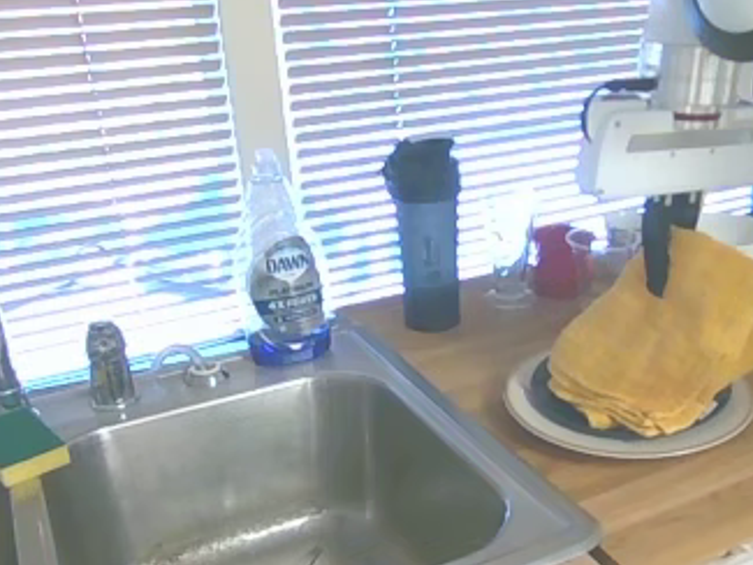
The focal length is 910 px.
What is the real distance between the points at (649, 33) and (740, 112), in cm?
10.7
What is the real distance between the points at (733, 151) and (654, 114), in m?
0.100
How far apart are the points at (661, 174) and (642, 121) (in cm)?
5.3
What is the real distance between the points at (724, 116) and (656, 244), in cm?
12.4
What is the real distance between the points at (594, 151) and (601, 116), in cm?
2.8
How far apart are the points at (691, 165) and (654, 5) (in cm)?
13.8
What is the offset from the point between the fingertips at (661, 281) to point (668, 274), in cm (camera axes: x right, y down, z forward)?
0.3, -0.5, -1.5
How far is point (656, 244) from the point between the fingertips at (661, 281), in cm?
4.4
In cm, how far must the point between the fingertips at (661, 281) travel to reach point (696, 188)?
9.2
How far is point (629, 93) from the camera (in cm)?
76.0
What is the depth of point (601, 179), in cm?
76.0
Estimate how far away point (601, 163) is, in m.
0.754
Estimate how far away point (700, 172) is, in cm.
80.7
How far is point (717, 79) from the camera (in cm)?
74.4
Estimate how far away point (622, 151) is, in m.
0.760
